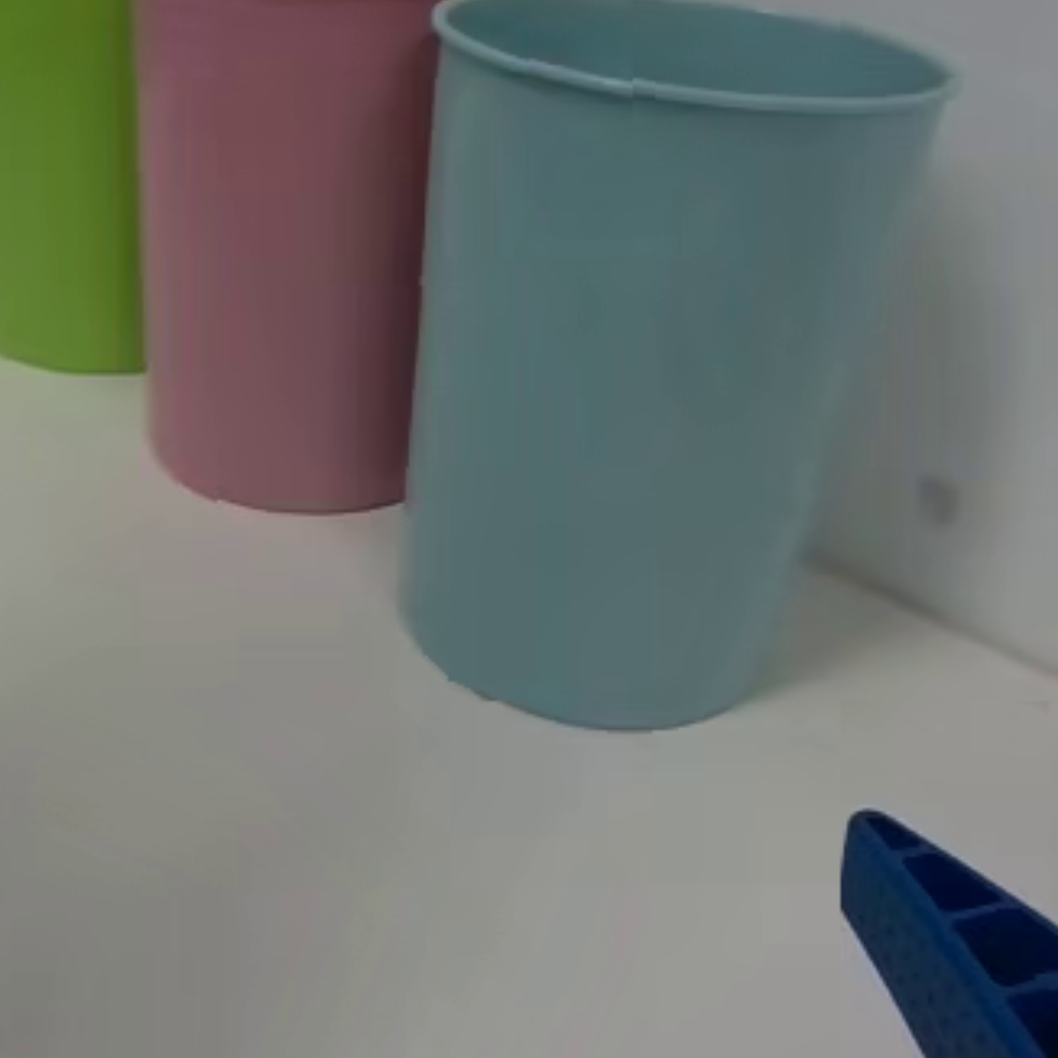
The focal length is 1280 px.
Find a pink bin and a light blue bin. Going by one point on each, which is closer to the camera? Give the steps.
Pink bin: pixel (283, 108), depth ≈ 46.6 cm
Light blue bin: pixel (647, 293), depth ≈ 37.2 cm
Comparison: 37.2 < 46.6
Closer: light blue bin
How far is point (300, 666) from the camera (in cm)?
47.3
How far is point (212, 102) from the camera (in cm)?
47.6
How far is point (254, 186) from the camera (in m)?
0.486
